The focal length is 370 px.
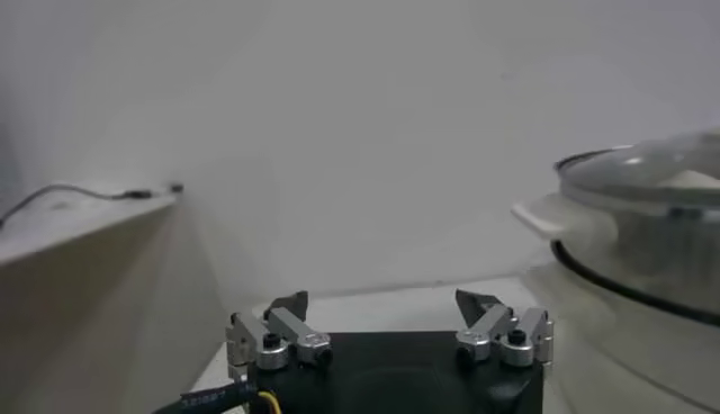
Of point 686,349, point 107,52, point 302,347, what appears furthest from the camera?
point 107,52

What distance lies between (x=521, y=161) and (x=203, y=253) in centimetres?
54.8

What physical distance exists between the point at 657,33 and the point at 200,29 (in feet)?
2.23

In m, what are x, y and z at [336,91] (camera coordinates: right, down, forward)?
(-0.041, -0.183, 0.569)

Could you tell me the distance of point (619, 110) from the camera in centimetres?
57.0

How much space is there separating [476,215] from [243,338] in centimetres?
50.0

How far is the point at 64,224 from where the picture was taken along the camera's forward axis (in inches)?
16.68

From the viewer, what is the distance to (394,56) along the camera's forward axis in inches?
21.95

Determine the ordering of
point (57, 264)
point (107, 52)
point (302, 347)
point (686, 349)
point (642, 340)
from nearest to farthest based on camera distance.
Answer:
point (302, 347) → point (686, 349) → point (642, 340) → point (107, 52) → point (57, 264)

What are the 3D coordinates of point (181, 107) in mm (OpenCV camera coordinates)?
(-284, -161, 574)

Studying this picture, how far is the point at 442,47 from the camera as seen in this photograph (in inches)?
21.81

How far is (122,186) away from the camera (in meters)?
0.60

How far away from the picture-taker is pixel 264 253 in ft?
2.05

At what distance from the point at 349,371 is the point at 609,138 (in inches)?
24.07

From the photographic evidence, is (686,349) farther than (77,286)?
No

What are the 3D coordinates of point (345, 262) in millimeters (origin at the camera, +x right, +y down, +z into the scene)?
(-30, 88, 628)

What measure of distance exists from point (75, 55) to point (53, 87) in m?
0.06

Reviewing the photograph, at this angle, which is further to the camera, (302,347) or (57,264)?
(57,264)

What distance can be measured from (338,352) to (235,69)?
522 mm

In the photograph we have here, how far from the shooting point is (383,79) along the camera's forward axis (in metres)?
0.56

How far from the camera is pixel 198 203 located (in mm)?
607

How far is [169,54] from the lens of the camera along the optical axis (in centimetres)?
55.8
